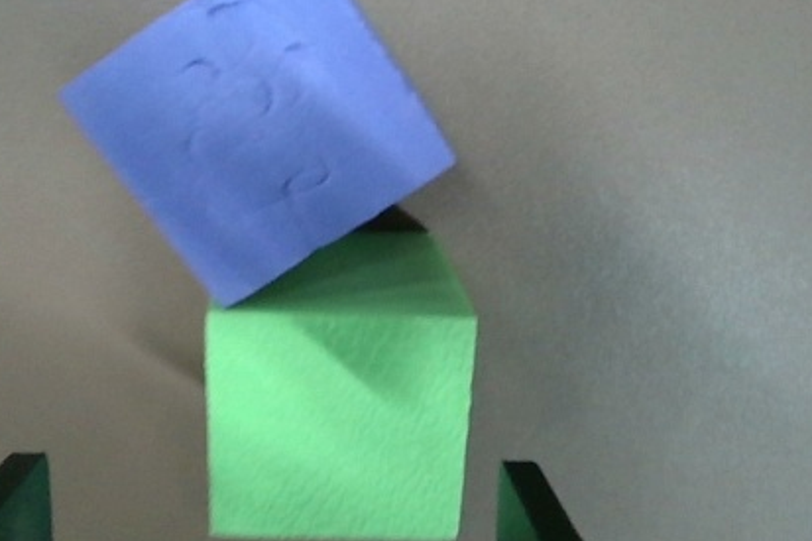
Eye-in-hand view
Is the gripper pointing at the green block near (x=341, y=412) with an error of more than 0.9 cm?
Yes.
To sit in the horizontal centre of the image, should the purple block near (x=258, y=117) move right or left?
right
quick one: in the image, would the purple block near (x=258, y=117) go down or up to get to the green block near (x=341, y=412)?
down
